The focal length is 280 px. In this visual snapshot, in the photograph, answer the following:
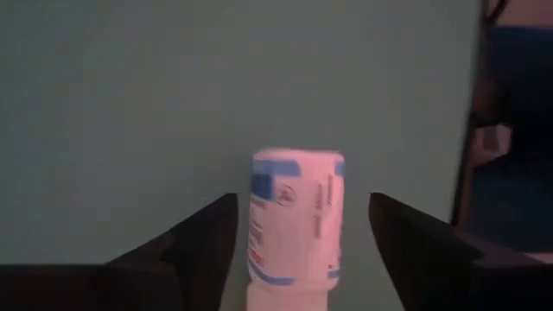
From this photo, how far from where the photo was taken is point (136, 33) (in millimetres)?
157

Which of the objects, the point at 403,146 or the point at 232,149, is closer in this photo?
the point at 232,149

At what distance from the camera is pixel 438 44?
0.203 meters

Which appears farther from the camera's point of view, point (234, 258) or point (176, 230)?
point (234, 258)

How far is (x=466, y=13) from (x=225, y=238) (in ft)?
0.787

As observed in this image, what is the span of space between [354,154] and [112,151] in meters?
0.147

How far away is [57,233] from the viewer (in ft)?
0.483

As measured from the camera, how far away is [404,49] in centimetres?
19.7

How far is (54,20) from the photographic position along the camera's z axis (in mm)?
148

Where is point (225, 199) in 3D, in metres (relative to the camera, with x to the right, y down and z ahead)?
(-0.019, 0.015, 0.100)

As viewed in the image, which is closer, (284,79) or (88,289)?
(88,289)

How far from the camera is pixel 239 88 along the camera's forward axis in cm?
17.0

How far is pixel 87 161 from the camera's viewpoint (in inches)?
5.95

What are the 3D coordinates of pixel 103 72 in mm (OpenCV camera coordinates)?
(-97, -48, 153)

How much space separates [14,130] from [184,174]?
0.288 ft

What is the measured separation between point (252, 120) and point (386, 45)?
109 millimetres

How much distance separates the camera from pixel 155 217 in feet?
0.521

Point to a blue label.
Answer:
(295,217)
